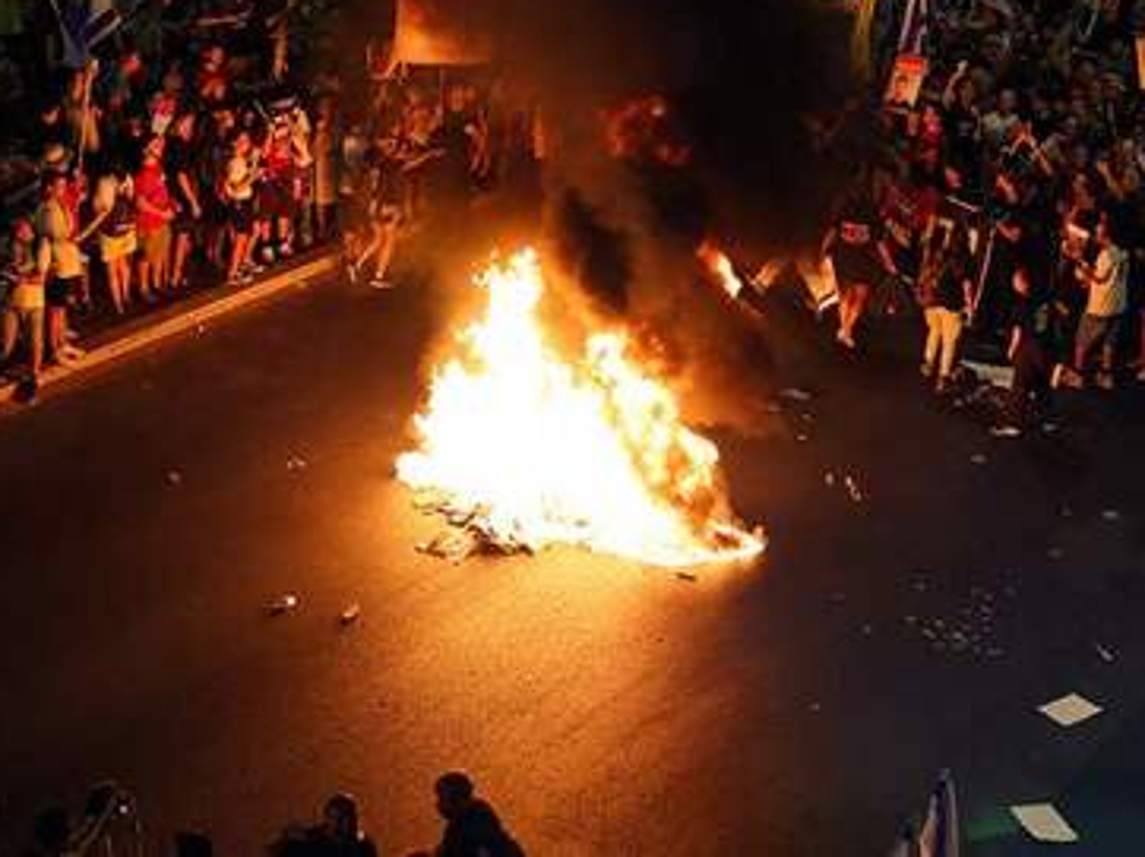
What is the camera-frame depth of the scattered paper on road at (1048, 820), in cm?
969.5
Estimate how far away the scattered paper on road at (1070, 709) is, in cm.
1084.4
